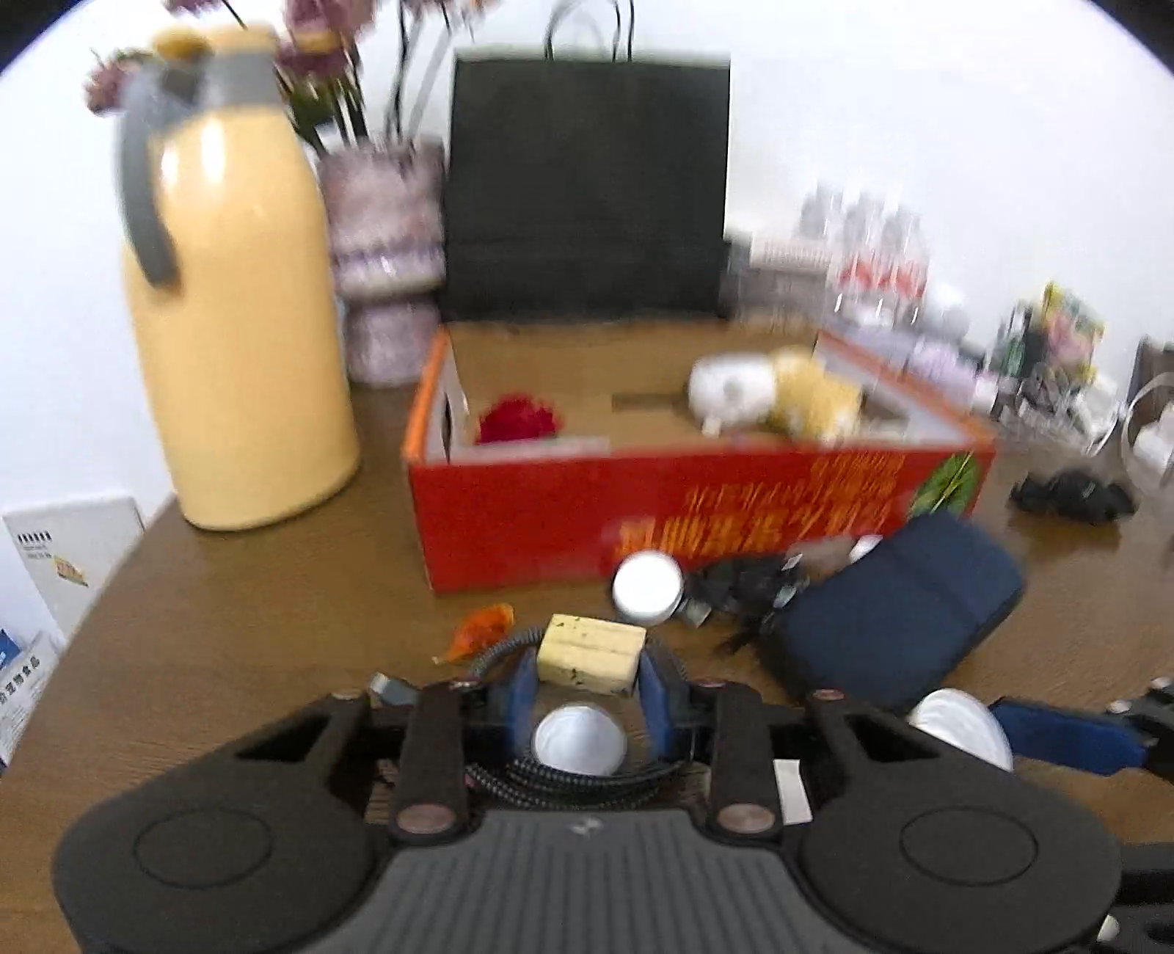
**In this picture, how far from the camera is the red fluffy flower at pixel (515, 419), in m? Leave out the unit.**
0.342

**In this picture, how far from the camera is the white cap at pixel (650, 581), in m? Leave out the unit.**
0.232

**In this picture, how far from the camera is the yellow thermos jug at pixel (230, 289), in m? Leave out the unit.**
0.217

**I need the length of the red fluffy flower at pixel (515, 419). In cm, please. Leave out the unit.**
5.0

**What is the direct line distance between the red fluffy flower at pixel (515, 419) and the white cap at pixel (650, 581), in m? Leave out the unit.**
0.161

